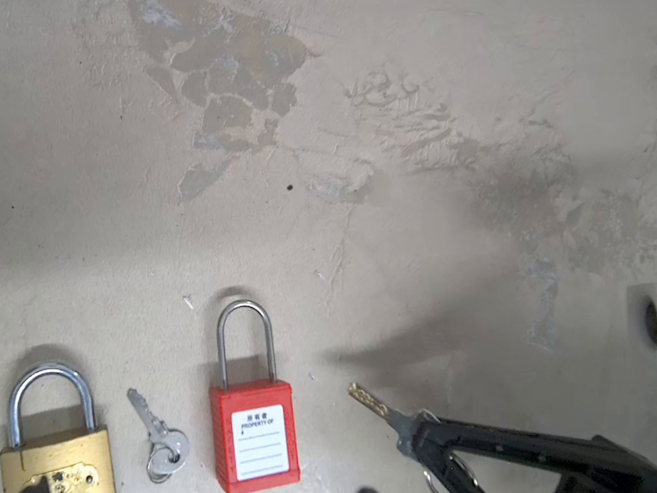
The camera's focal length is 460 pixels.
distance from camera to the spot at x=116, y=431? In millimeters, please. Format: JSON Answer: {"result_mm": 205}
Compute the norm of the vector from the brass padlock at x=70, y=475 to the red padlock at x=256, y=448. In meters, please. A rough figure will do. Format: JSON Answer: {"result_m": 0.09}
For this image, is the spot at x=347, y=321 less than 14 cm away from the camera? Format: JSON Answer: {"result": false}
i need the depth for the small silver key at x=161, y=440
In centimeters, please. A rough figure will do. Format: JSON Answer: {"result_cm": 21}
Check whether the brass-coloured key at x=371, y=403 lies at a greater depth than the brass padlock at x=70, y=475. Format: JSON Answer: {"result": true}
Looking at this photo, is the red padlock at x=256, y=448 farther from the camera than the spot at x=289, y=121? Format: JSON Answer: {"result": false}
